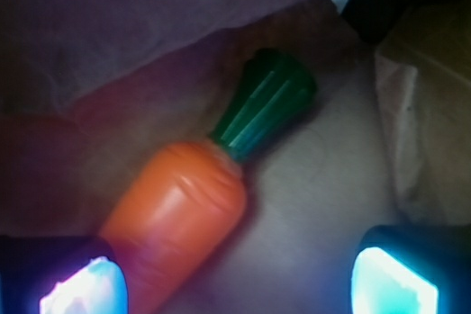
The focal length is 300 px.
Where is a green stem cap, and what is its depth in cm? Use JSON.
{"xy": [262, 103], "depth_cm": 8.1}
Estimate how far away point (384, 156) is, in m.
0.087
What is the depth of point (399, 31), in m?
0.088
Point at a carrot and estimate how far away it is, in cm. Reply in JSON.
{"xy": [181, 221], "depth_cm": 7.5}
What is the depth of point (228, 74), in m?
0.095
